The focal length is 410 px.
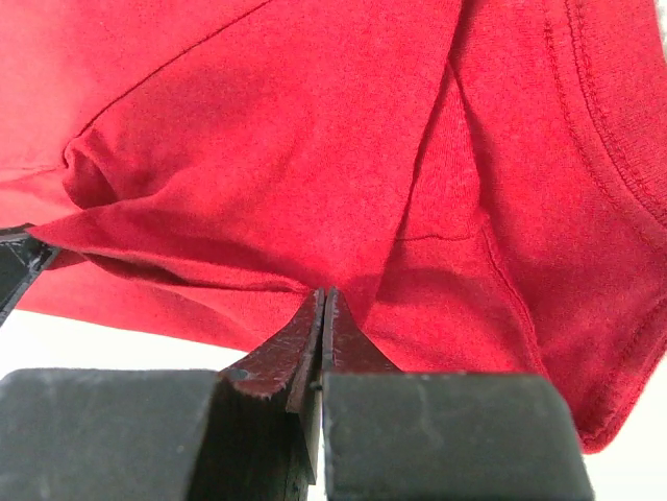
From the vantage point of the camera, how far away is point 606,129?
0.116m

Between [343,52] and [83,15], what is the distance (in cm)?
15.3

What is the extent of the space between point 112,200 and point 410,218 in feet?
0.544

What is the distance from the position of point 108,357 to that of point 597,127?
34.5 cm

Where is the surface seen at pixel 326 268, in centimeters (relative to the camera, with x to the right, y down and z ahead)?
(-0.6, 0.8, 16.9)

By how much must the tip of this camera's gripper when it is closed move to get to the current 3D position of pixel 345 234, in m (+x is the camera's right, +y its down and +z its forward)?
(0.007, -0.024, 0.012)

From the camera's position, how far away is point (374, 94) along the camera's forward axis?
0.144 metres

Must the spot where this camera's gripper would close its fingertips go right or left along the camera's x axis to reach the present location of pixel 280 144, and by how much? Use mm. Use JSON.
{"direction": "left", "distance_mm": 20}

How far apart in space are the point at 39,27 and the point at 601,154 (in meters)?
0.281

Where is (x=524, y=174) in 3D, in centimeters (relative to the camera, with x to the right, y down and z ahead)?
(5.9, -2.4, 13.1)

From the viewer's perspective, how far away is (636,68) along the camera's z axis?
110 mm

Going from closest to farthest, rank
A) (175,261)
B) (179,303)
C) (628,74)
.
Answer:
1. (628,74)
2. (175,261)
3. (179,303)

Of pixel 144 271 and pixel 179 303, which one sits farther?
pixel 179 303

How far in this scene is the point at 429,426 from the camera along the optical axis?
0.101 ft

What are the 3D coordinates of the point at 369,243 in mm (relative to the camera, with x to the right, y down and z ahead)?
(11, -2, 157)

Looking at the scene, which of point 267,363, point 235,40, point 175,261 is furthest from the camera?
point 175,261

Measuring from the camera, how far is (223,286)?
0.190m

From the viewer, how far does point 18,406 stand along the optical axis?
1.26 inches

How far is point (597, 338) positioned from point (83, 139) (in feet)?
0.812

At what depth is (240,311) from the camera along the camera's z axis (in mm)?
189

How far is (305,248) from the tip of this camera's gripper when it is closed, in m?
0.032

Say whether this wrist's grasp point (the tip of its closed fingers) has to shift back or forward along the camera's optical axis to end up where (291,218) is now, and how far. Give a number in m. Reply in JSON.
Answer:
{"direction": "forward", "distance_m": 0.025}

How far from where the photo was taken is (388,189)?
14.8 cm

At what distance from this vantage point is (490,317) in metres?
0.148

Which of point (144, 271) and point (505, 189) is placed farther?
point (144, 271)

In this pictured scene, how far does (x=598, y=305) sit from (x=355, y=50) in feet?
0.390
